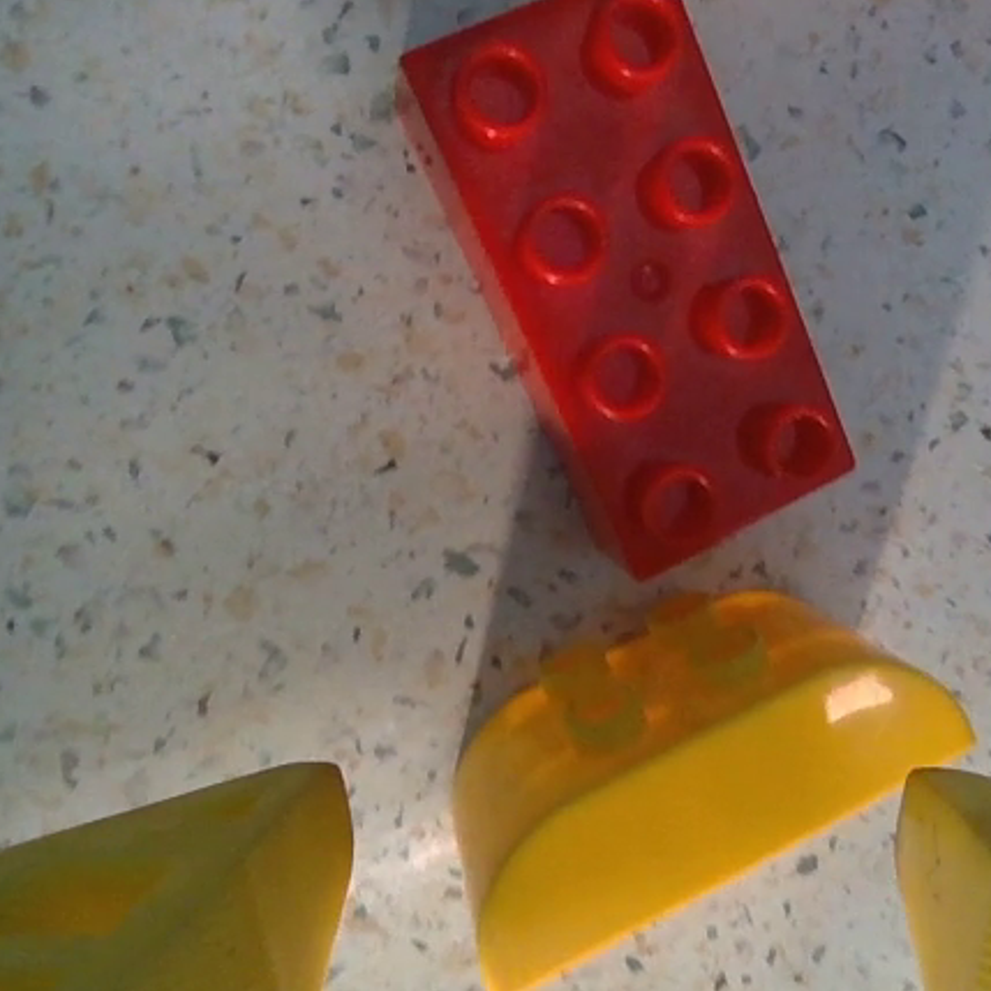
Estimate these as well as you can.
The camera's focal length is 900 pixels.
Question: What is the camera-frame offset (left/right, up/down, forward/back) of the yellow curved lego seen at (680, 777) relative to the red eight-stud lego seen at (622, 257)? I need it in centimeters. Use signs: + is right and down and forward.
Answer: [+0.6, +5.7, -0.1]

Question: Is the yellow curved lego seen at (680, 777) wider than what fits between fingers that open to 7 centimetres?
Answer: No

